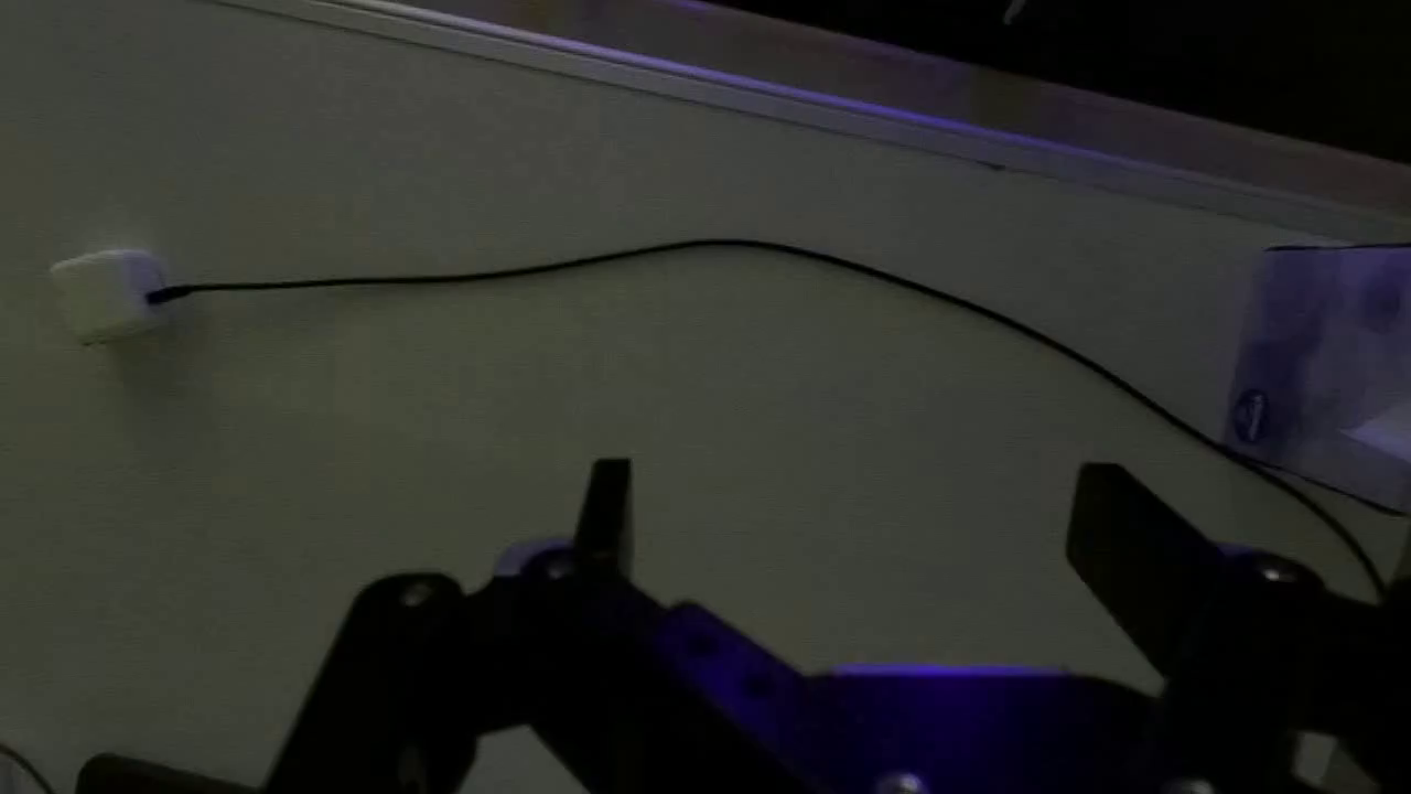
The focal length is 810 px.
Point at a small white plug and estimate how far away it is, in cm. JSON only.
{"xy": [105, 282], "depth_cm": 43.9}
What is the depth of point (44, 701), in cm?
50.9
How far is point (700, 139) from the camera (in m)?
0.451
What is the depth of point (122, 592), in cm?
49.7
